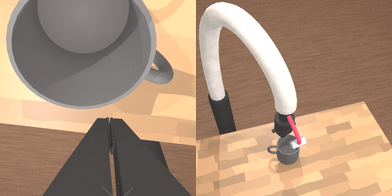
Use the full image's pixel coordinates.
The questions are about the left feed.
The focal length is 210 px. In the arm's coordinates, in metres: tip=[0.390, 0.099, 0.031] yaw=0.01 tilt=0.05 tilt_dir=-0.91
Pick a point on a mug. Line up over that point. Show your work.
Mug: at (84, 45)
Spot straight below the gripper: (98, 31)
Gap right in the image ≈ -0.013 m
Gap up in the image ≈ -0.015 m
Image right, in the arm's axes = (cos(yaw), sin(yaw)) = (cos(0.01), sin(0.01)) = (1.000, 0.010)
Image up, in the arm's axes = (-sin(yaw), cos(yaw)) = (-0.010, 1.000)
Move = gap right × image right + gap up × image up = -0.013 × (1.000, 0.010) + (-0.015) × (-0.010, 1.000) = (-0.013, -0.015) m
Target = tip + move = (0.390, 0.099) + (-0.013, -0.015) = (0.377, 0.084) m
Length of the move = √((-0.013)² + (-0.015)²) = 0.01985 m
Lined up before the move (within 0.02 m)? 0.01985 < 0.02, so yes
